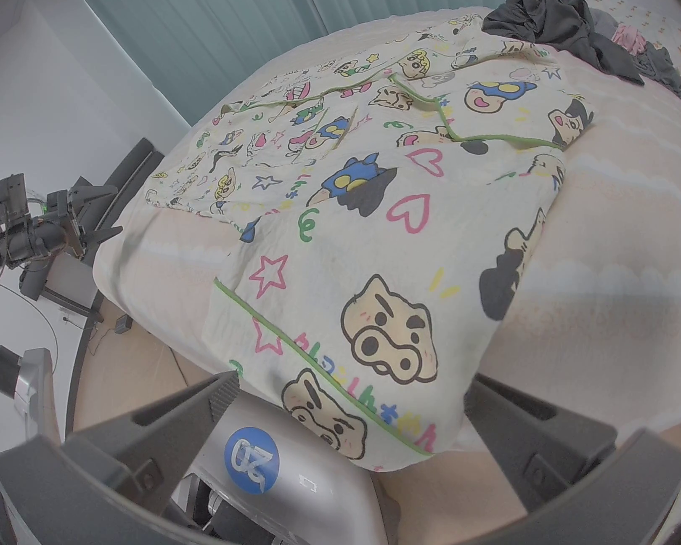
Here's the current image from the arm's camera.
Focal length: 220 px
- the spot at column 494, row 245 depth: 3.2in
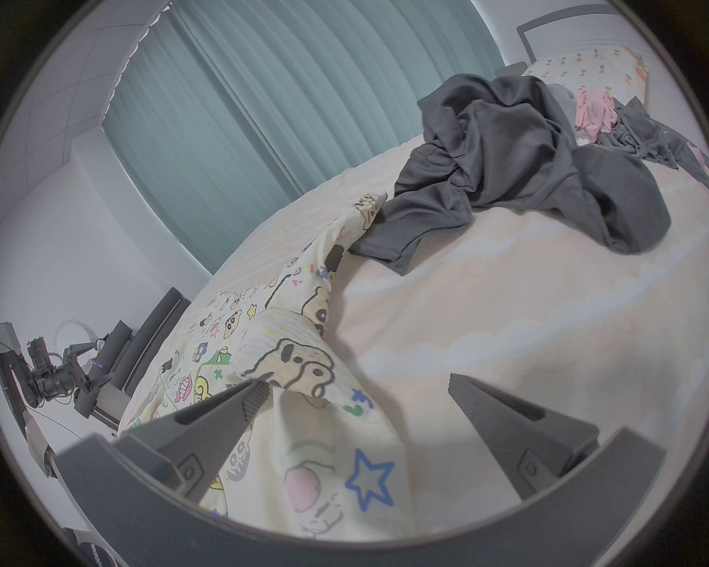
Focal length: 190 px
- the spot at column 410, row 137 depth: 39.6in
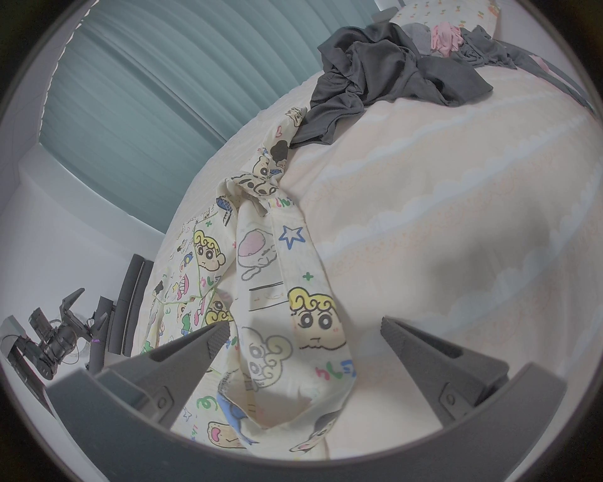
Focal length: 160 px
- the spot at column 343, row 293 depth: 4.3in
